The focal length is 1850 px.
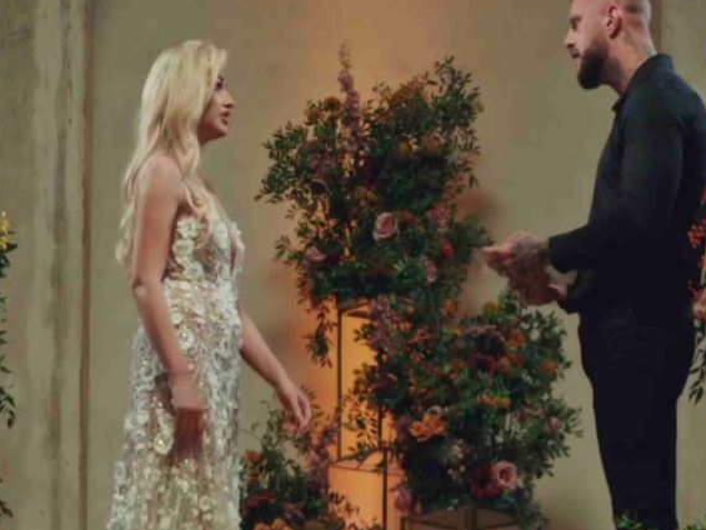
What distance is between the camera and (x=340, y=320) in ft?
23.5

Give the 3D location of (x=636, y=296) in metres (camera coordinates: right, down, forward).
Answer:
(0.71, 0.08, 4.59)

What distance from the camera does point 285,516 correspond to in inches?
245

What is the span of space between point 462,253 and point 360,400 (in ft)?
2.27

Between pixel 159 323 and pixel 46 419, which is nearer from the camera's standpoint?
pixel 159 323

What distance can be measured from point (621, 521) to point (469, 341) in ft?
6.81

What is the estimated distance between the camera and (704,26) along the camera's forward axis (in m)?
6.92

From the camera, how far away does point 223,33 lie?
7.41 meters

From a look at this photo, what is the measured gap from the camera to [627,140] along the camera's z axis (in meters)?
4.61

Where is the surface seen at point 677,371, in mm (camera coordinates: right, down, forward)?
(806, 265, 4580)

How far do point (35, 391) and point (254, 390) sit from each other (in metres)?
0.83

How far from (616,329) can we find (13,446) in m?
3.20

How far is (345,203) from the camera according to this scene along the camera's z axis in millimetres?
6772

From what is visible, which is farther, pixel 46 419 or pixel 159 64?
pixel 46 419

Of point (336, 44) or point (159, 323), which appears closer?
point (159, 323)

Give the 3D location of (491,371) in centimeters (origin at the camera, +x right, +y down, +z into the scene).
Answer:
(48, 37, 644)

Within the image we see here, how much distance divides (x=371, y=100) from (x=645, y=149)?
8.01 ft

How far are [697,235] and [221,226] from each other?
1219 millimetres

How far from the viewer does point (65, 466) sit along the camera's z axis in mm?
7063

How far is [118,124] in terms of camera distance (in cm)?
739

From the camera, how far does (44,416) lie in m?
7.05
